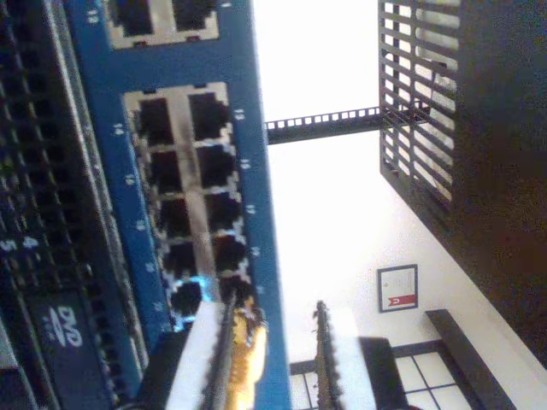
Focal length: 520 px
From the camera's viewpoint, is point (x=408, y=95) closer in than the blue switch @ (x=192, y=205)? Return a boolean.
False

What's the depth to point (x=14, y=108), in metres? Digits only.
0.122

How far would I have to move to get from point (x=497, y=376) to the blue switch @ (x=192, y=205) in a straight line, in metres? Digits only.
4.879

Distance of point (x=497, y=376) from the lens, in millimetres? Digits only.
4421

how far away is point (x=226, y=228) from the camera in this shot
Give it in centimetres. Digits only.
15.4

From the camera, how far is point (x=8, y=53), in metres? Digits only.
0.118

